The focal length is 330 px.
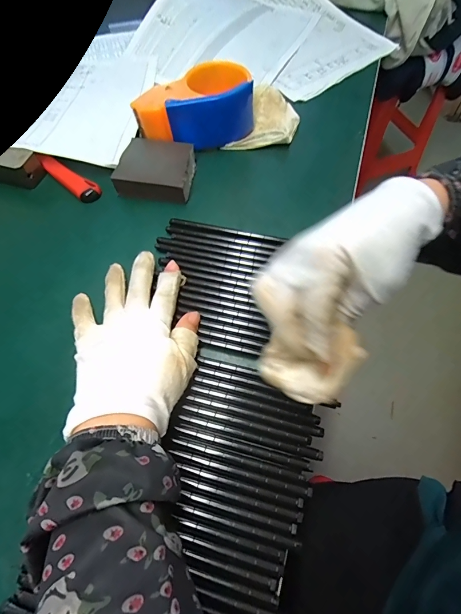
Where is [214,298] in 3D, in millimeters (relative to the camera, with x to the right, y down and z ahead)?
(-15, -8, 300)

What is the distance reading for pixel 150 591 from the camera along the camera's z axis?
0.145 m

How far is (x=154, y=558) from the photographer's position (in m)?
0.156

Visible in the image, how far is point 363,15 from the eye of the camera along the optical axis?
547mm

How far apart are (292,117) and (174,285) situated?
27.8 cm

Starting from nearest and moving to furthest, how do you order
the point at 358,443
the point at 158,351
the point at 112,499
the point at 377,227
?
the point at 112,499
the point at 377,227
the point at 158,351
the point at 358,443

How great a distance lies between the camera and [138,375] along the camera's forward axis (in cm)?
22.9

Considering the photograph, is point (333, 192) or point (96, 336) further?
point (333, 192)

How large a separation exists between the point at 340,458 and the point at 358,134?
83.9 centimetres

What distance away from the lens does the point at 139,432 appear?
0.198m

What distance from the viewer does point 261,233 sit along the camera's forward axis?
0.333 metres

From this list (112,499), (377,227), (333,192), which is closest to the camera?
(112,499)

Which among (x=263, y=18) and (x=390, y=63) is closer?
(x=263, y=18)

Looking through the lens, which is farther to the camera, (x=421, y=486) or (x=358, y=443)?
(x=358, y=443)

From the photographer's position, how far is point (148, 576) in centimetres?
14.9

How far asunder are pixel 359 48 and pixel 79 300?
54.6 cm

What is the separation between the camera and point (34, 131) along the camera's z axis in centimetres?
39.6

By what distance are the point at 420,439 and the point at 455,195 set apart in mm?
956

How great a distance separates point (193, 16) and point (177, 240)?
0.393m

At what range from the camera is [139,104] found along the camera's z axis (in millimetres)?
355

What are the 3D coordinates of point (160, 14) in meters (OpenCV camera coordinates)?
(-0.103, -0.430, 0.478)

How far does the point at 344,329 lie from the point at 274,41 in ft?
1.688

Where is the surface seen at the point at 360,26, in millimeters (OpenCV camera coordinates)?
(210, -454, 528)
